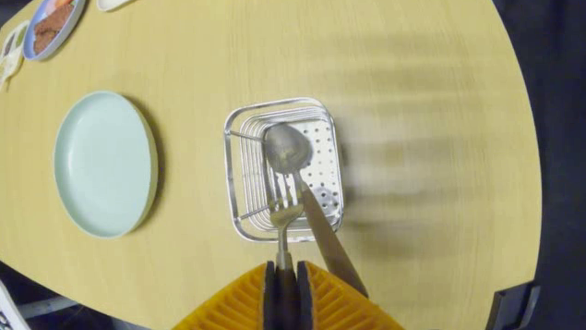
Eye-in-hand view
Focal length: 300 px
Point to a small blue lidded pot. not in the image
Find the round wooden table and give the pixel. column 432, row 75
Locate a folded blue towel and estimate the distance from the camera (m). not in view
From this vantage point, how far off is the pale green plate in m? 0.341
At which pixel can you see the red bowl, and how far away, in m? not found
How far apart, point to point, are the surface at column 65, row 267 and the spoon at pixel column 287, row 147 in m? 0.486
